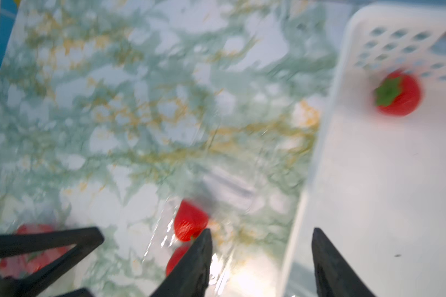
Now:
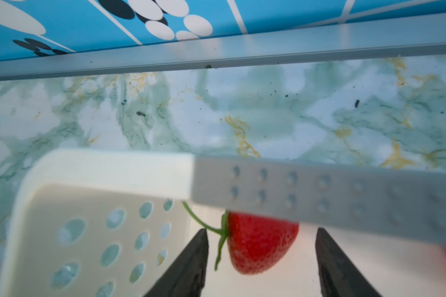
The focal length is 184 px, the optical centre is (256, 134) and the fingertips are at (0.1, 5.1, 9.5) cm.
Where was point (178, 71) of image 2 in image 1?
[333, 3]
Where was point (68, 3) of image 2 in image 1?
out of view
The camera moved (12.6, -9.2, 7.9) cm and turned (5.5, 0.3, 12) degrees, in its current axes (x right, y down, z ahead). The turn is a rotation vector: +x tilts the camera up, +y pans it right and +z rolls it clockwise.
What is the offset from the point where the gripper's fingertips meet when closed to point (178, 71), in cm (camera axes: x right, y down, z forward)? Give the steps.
Same point in image 1: (333, 3)
Lens distortion: small
Corrected for the turn = (333, 3) rotated by (-5.5, -0.3, -12) degrees = (302, 16)
Shift in x = 302 - 178 = 124 px
Pixels from centre = 302 - 256 = 46 px
Depth = (focal length * move right - pixels from centre * move ahead) / shift = (184 * 12.6 - 46 * 7.9) / 124 = (2318.4 - 363.4) / 124 = 1955 / 124 = 15.8 cm
Right of the camera: about -6.7 cm
Down from the camera: about -5.1 cm
From the fingertips = (right, down, depth) - fingertips = (-6.7, -5.1, 15.8) - (0.1, 5.1, 9.5) = (-6.8, -10.2, 6.3) cm
Is that point where the fingertips would close? no
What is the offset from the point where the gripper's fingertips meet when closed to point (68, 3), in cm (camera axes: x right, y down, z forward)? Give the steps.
Same point in image 1: out of view, so can't triangulate
Depth: about 16.0 cm
Right of the camera: about -16.4 cm
Down from the camera: about -10.7 cm
From the fingertips = (right, down, depth) - fingertips = (-16.4, -10.7, 16.0) - (0.1, 5.1, 9.5) = (-16.5, -15.8, 6.5) cm
Is that point where the fingertips would close? no
